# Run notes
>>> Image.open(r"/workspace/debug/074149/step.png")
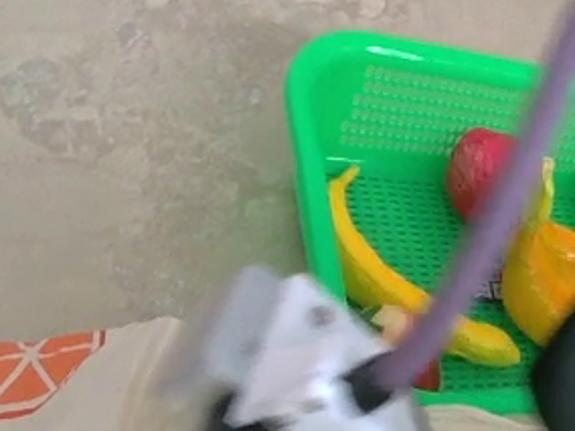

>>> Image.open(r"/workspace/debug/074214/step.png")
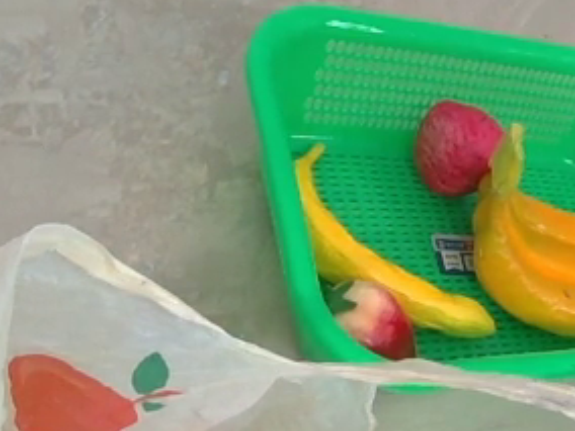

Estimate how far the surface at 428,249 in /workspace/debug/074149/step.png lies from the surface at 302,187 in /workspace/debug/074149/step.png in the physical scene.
15.8 centimetres
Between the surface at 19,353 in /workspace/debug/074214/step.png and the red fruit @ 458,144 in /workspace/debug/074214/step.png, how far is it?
35.9 centimetres
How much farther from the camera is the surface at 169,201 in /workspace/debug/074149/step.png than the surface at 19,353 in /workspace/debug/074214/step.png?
22.9 centimetres
